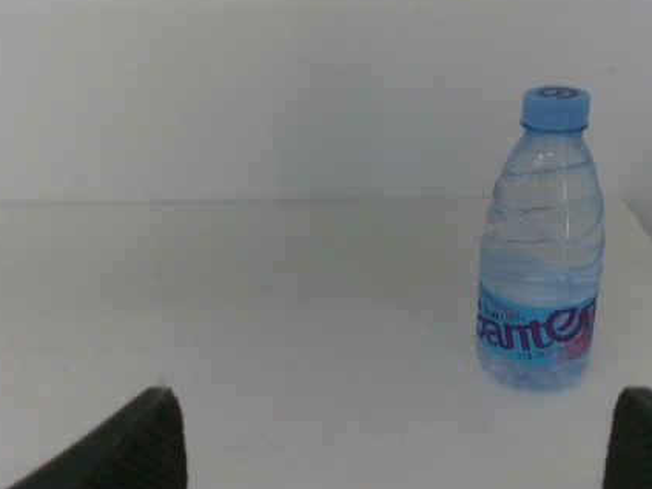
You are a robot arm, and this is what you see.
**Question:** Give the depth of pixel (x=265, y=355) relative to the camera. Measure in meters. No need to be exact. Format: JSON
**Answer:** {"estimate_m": 0.44}

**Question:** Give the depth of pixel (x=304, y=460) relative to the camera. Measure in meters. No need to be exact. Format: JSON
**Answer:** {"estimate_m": 0.35}

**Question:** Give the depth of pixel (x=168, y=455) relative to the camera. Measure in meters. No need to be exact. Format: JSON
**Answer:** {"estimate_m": 0.11}

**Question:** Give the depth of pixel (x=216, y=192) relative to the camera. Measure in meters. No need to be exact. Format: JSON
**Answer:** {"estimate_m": 0.65}

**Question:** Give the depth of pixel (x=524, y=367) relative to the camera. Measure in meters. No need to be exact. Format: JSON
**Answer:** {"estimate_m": 0.38}

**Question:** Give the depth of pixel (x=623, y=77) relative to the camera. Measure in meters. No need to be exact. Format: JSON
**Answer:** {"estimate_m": 0.58}

